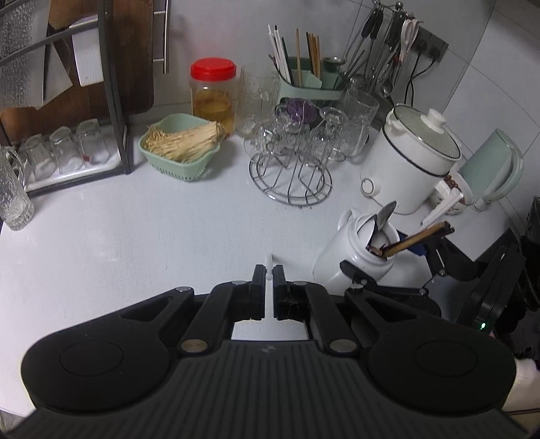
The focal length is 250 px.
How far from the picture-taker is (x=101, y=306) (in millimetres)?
278

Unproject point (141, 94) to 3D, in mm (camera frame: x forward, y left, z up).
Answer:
(398, 241, 224)

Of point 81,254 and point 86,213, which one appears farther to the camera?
point 86,213

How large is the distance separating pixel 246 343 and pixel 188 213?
0.365 metres

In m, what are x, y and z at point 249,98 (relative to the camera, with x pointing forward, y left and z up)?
(0.472, 0.040, 0.229)

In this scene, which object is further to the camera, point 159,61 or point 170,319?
point 159,61

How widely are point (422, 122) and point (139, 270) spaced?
538mm

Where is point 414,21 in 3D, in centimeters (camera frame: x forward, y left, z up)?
(36.8, -32.1, 42.3)

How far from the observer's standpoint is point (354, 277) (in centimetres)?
26.6

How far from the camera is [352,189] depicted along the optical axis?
0.514 m

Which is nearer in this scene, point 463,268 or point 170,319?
point 170,319

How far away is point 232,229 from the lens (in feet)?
1.313

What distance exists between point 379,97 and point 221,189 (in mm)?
458

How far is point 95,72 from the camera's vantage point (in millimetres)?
264

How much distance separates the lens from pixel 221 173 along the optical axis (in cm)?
47.1

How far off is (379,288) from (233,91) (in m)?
0.440

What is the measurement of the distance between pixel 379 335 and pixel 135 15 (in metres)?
0.524

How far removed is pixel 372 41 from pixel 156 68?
0.495 m

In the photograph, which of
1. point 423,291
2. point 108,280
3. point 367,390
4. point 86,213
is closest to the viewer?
point 367,390

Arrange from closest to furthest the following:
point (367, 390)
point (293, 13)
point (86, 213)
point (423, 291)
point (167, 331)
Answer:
point (367, 390) → point (167, 331) → point (423, 291) → point (86, 213) → point (293, 13)

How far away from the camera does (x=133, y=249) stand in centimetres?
34.3

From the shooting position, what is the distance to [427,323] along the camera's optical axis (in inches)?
2.49

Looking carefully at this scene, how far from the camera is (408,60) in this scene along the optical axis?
0.583 m
